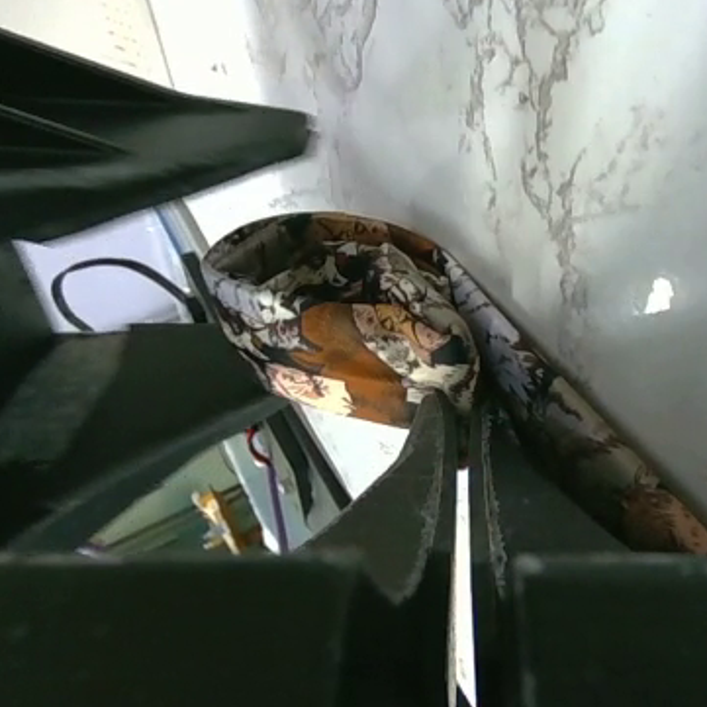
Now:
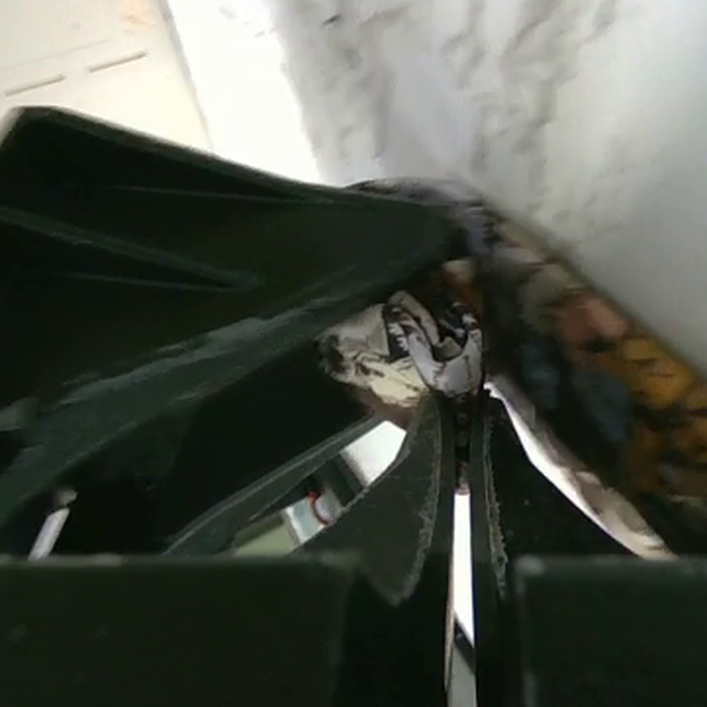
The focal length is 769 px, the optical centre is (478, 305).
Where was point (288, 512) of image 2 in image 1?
[227, 444]
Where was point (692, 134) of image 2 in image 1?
out of view
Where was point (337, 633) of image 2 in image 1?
on the gripper
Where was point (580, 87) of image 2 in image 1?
[606, 43]
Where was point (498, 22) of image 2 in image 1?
out of view
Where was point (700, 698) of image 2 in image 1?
on the gripper
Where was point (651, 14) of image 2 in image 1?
out of view
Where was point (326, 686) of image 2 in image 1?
on the gripper
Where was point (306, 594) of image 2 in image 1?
on the gripper
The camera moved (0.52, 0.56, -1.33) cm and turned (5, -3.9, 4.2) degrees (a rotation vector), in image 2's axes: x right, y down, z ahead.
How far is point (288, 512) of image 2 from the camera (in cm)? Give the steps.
In image 1: (227, 444)
Lens distortion: small
Without the rotation = (227, 444) rotated by (-5, 3.9, -4.2) degrees = (292, 527)
Shift in y = 527 - 512 = 15 px
Pixels from centre = 527 - 305 = 222 px
Depth = (focal length * move down - pixels from centre * move ahead) / shift = (769 * 0.56 - 222 * (-1.33)) / 15 = (430.64 - (-295.26)) / 15 = 725.9 / 15 = 48.4 cm
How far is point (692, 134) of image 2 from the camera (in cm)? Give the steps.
In image 1: out of view, so can't triangulate
Depth by eye: about 8.9 cm
